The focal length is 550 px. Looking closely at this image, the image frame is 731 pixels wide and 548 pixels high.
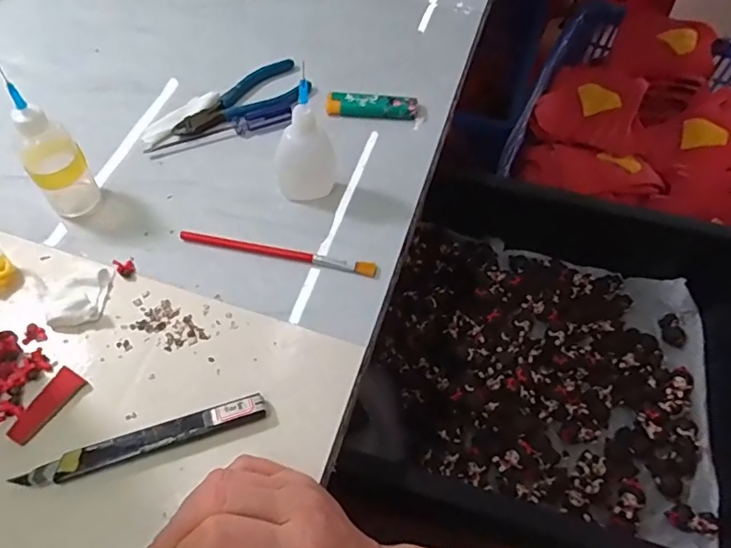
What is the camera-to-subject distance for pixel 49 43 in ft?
1.64

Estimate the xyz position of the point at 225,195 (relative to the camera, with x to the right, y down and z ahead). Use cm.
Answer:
(-11.3, -6.3, 43.2)

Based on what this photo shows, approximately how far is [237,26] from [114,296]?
330mm

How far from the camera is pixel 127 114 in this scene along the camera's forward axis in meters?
0.46

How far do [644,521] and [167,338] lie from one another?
0.54 metres

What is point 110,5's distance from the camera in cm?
54.7

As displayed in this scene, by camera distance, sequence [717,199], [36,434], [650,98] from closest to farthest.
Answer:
1. [36,434]
2. [717,199]
3. [650,98]

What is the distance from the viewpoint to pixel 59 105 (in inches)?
18.00

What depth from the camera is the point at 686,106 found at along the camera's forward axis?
3.440 feet

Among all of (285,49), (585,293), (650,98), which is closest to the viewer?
(285,49)

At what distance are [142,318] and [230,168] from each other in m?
0.15

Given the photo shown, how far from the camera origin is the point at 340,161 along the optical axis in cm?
43.9

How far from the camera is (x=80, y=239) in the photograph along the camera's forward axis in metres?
0.40

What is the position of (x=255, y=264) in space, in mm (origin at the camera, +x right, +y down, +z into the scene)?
(-79, -7, 390)

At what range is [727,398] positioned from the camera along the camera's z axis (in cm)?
61.2

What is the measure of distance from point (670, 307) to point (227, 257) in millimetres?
591

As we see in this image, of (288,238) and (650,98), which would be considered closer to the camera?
(288,238)

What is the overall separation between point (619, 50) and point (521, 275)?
2.635ft

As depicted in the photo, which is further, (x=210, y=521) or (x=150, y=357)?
(x=150, y=357)

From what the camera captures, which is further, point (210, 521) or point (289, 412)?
point (289, 412)

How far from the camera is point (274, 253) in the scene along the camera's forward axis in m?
0.40

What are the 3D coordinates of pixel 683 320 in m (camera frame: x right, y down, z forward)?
(0.398, 0.059, 0.711)

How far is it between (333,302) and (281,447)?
0.340 feet
